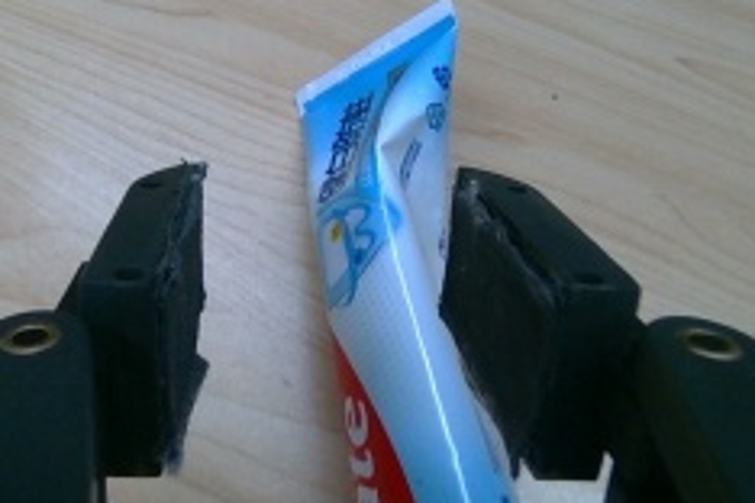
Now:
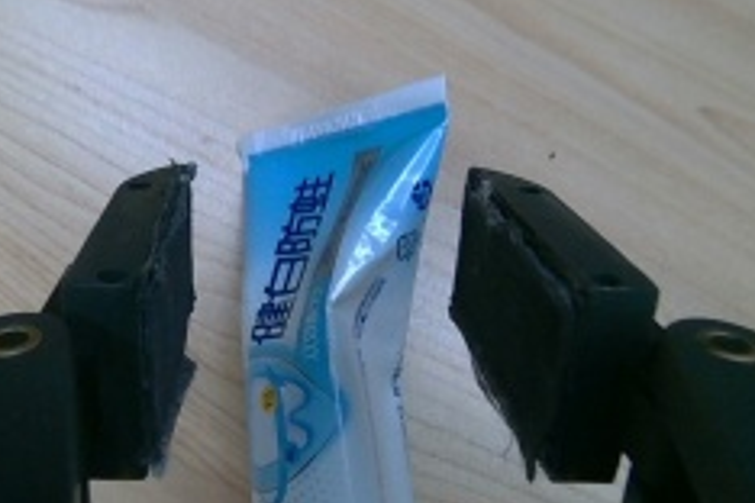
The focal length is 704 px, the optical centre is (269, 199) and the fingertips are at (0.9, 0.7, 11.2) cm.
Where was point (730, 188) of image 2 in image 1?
[714, 114]
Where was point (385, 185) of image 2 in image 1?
[413, 80]
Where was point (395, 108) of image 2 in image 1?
[415, 29]
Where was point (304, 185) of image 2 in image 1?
[350, 105]
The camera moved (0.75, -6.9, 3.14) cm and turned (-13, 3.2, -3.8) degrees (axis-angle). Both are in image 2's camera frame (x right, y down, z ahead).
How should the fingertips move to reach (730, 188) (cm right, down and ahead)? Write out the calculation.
In image 1: (714, 114)
Lens distortion: small
Without the rotation = (714, 114) rotated by (13, -3.2, 3.8) degrees = (691, -20)
Disparity in y = -20 - 188 = -208 px
Pixels from centre = -20 - 199 = -219 px
Depth = (focal length × move down - pixels from centre × move ahead) / disparity = (704 × (-6.9) - (-219) × 3.14) / (-208) = (-4857.6 - (-687.66)) / (-208) = -4169.94 / (-208) = 20.0 cm
Right of the camera = (x - centre x) × depth / focal length = (730 - 269) × 20.0 / 704 = 13.1 cm
Down from the camera = (y - centre y) × depth / focal length = (188 - 199) × 20.0 / 704 = -0.3 cm
From the fingertips = (right, down, depth) - fingertips = (13.1, -0.3, 20.0) - (0.9, 0.7, 11.2) = (12.2, -1.0, 8.8) cm
Would the fingertips close on that exact spot? no
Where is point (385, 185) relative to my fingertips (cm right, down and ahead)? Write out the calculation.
In image 1: (413, 80)
Lens distortion: small
Without the rotation = (413, 80) rotated by (13, -3.2, 3.8) degrees = (394, -82)
Disparity in y = -82 - 185 = -267 px
Pixels from centre = -82 - 199 = -281 px
Depth = (focal length × move down - pixels from centre × move ahead) / disparity = (704 × (-6.9) - (-281) × 3.14) / (-267) = (-4857.6 - (-882.34)) / (-267) = -3975.26 / (-267) = 14.9 cm
Right of the camera = (x - centre x) × depth / focal length = (385 - 269) × 14.9 / 704 = 2.5 cm
Down from the camera = (y - centre y) × depth / focal length = (185 - 199) × 14.9 / 704 = -0.3 cm
From the fingertips = (right, down, depth) - fingertips = (2.5, -0.3, 14.9) - (0.9, 0.7, 11.2) = (1.6, -1.0, 3.7) cm
Would the fingertips close on that exact spot? no
